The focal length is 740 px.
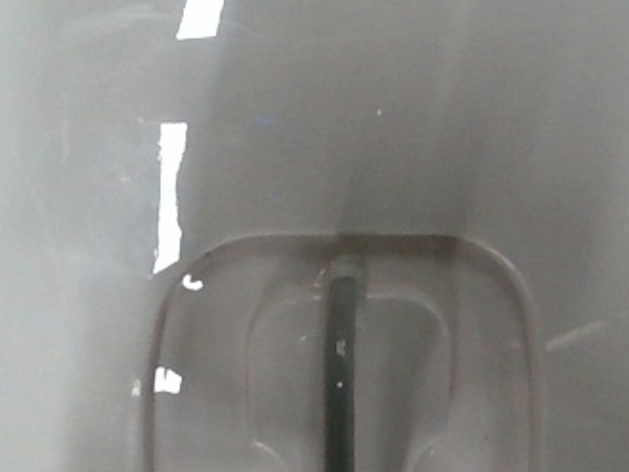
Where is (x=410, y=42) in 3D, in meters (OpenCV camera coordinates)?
(0.023, -0.047, 0.179)

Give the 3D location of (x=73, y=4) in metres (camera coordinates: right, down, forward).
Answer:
(-0.055, -0.053, 0.178)

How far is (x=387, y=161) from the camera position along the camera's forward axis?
18.6 centimetres

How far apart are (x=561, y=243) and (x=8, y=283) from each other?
14.1 cm

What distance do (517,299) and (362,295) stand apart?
4.3cm

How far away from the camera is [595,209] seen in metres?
0.190

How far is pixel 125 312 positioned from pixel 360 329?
59mm

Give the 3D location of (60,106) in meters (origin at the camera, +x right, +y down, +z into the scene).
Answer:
(-0.060, -0.031, 0.183)

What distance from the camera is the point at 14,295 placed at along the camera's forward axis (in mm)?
189

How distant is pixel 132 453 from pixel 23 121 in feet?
0.285

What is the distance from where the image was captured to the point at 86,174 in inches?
7.33

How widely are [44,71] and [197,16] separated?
0.125 feet

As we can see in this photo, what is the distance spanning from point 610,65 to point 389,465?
117 millimetres

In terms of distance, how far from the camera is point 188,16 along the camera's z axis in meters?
0.178

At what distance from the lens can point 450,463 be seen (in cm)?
19.4

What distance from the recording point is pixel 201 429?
0.191 meters

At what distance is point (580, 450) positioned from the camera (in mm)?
200

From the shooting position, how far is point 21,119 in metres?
0.183
